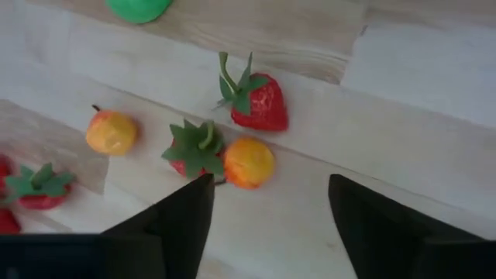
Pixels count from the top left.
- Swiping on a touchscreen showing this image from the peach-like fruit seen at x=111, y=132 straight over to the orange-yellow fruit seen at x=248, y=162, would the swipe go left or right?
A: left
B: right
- B: right
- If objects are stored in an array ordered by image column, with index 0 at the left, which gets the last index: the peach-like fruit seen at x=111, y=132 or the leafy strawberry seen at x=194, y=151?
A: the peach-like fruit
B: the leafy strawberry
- B: the leafy strawberry
